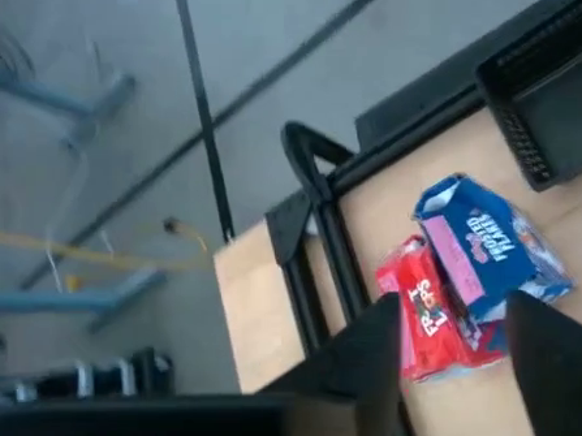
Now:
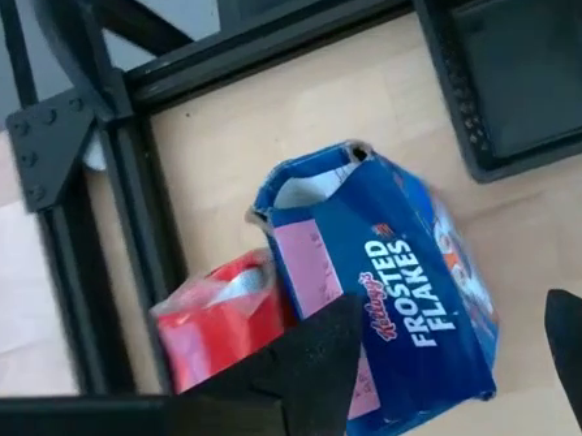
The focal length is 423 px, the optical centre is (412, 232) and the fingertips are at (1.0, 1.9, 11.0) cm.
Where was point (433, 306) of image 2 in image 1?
[503, 239]
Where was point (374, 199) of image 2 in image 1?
[469, 196]
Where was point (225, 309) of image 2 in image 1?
[408, 256]
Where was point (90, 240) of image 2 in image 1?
[309, 279]
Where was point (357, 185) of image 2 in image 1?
[460, 191]
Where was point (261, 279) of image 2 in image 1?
[421, 243]
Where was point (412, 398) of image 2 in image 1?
[498, 287]
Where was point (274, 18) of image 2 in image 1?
[401, 130]
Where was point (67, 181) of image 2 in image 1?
[297, 244]
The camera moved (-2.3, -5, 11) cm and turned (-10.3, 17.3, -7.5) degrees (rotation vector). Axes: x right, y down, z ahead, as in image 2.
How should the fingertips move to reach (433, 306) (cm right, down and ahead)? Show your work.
Same point in image 1: (503, 239)
Lens distortion: small
Without the rotation = (503, 239) rotated by (10.3, -17.3, 7.5) degrees = (377, 166)
Shift in y = 166 - 306 = -140 px
Pixels from centre = 166 - 232 = -66 px
Depth = (focal length * move down - pixels from centre * move ahead) / shift = (423 * (-5) - (-66) * 11) / (-140) = (-2115 - (-726)) / (-140) = -1389 / (-140) = 9.9 cm
Right of the camera = (x - centre x) * depth / focal length = (433 - 412) * 9.9 / 423 = 0.5 cm
Down from the camera = (y - centre y) * depth / focal length = (306 - 232) * 9.9 / 423 = 1.7 cm
Offset = (right, down, depth) - fingertips = (0.5, 1.7, 9.9) - (1.0, 1.9, 11.0) = (-0.5, -0.2, -1.1) cm
Between the fingers? yes
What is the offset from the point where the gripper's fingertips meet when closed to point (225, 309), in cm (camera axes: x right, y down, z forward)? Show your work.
Same point in image 1: (408, 256)
Lens distortion: small
Without the rotation = (408, 256) rotated by (10.3, -17.3, 7.5) degrees = (277, 169)
Shift in y = 169 - 309 = -140 px
Pixels from centre = 169 - 232 = -63 px
Depth = (focal length * move down - pixels from centre * move ahead) / shift = (423 * (-5) - (-63) * 11) / (-140) = (-2115 - (-693)) / (-140) = -1422 / (-140) = 10.2 cm
Right of the camera = (x - centre x) * depth / focal length = (225 - 412) * 10.2 / 423 = -4.5 cm
Down from the camera = (y - centre y) * depth / focal length = (309 - 232) * 10.2 / 423 = 1.9 cm
Offset = (right, down, depth) - fingertips = (-4.5, 1.9, 10.2) - (1.0, 1.9, 11.0) = (-5.5, 0.0, -0.8) cm
Between the fingers? no
